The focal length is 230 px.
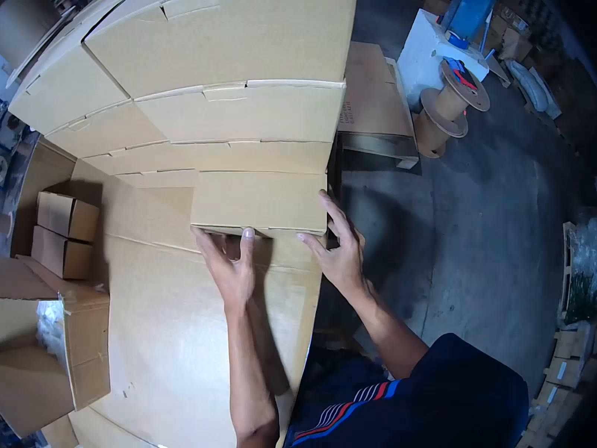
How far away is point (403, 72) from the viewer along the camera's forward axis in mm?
1310

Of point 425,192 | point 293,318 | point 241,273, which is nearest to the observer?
point 241,273

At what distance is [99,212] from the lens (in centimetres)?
42.9

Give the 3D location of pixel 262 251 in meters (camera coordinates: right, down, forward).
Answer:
(-0.067, 0.053, 0.431)

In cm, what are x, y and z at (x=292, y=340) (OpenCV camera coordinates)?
(-0.8, 21.9, 39.7)

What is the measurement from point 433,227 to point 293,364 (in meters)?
1.251

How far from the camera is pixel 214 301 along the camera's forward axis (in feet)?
1.345

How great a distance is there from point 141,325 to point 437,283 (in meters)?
1.484

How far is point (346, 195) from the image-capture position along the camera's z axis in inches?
50.81

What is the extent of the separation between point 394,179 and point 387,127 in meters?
0.360

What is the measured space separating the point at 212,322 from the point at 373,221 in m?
1.056

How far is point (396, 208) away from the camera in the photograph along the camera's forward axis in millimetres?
1283

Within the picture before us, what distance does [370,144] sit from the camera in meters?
1.117

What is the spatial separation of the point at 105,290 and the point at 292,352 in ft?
1.517

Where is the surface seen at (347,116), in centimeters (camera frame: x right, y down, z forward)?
(25.4, -53.2, 104.2)

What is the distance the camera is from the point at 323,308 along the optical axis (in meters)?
1.360

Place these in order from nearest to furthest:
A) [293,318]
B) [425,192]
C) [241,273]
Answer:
[241,273]
[293,318]
[425,192]

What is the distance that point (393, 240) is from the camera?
1254 millimetres

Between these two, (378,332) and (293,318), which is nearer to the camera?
(378,332)

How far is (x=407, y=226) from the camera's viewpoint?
1259 millimetres

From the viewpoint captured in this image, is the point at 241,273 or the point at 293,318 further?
the point at 293,318

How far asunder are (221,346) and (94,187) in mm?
551
